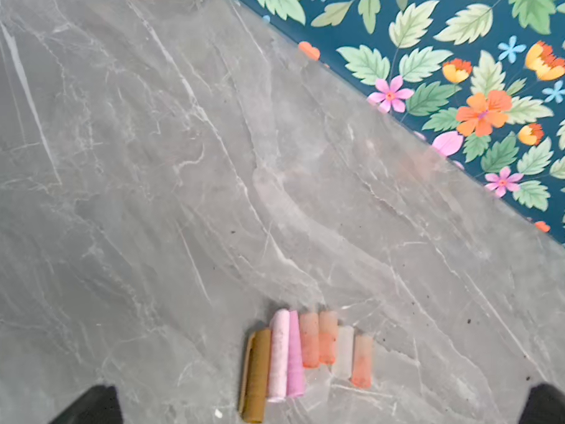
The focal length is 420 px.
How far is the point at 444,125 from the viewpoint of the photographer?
602mm

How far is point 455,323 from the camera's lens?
17.65 inches

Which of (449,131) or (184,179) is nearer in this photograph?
(184,179)

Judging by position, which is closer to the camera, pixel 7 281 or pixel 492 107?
pixel 7 281

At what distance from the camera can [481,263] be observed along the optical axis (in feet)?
1.727

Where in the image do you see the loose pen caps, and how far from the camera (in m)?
(307, 355), 0.327 m

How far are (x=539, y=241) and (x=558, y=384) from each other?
22.3cm

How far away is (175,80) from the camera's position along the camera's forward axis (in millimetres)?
393

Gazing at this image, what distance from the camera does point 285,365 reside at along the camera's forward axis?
1.011 ft

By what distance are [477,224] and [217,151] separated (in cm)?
38.4

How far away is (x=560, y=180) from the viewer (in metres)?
0.630

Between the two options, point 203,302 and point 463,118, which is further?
point 463,118

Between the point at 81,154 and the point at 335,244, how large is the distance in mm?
226

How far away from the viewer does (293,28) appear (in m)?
0.544

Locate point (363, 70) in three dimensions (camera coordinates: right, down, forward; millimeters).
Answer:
(114, -187, 566)

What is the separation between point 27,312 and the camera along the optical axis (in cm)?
26.1

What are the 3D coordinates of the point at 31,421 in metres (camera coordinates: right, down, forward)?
(-0.128, 0.100, 0.242)

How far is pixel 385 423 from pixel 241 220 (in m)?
0.196
